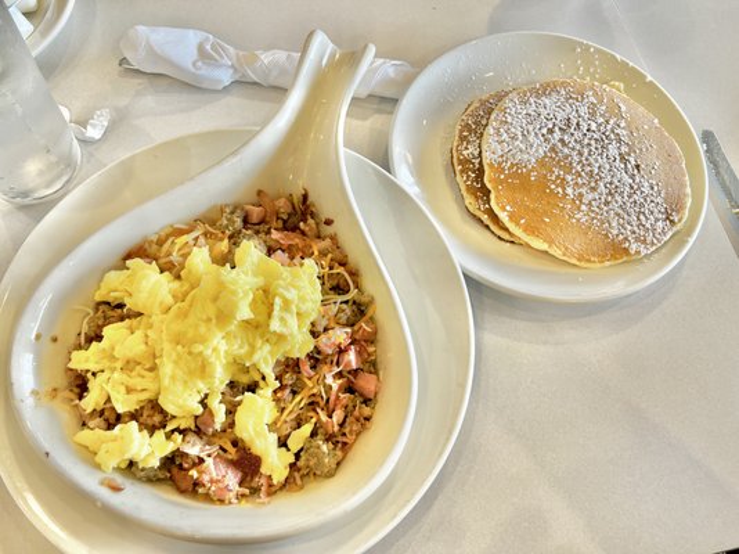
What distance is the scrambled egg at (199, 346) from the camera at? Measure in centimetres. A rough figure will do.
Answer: 50
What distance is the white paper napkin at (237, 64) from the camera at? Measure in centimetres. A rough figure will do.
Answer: 69
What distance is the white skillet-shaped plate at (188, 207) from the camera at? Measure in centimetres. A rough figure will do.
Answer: 56
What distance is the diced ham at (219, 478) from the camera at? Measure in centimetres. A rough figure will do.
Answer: 50
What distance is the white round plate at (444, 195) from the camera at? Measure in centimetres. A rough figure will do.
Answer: 65
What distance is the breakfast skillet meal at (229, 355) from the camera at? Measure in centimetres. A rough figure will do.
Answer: 51
